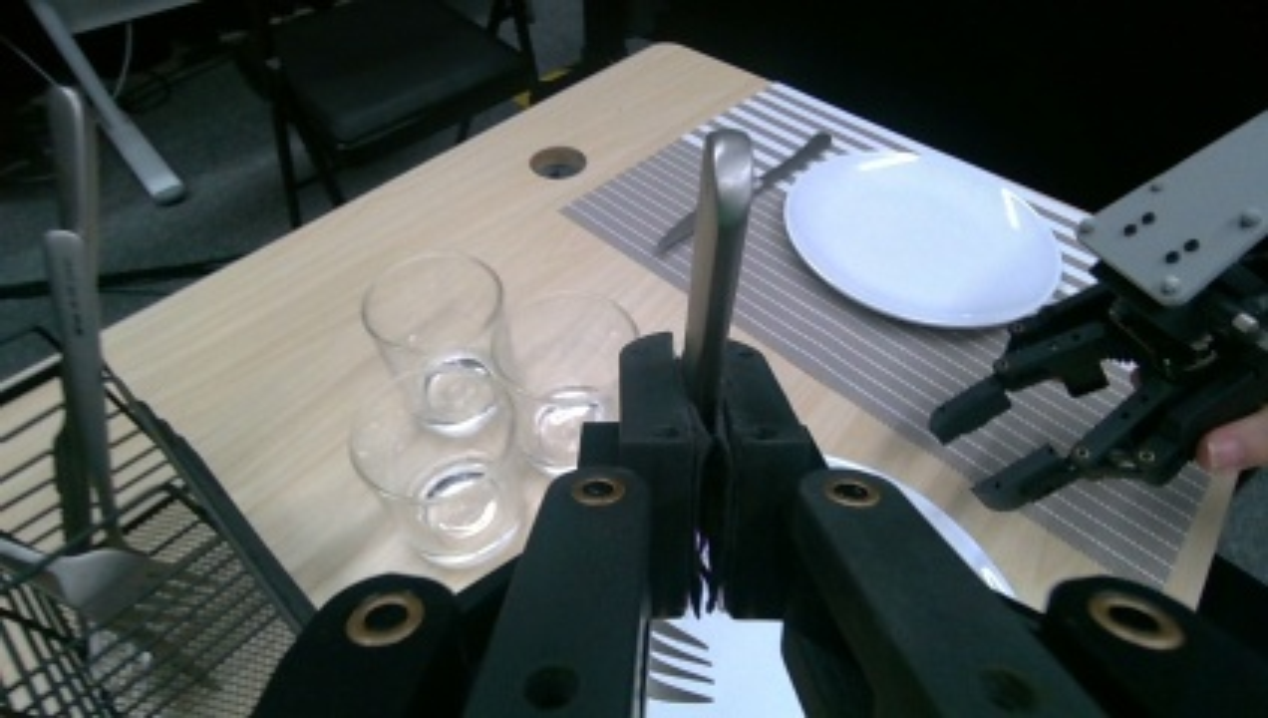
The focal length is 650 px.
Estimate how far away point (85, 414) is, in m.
0.249
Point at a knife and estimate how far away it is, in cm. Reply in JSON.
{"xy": [671, 234], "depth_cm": 49.8}
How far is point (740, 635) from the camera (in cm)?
31.2
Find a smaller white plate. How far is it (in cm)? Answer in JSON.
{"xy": [913, 231], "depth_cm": 50.4}
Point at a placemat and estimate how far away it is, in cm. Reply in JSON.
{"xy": [901, 366], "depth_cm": 42.7}
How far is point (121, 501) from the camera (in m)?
0.362
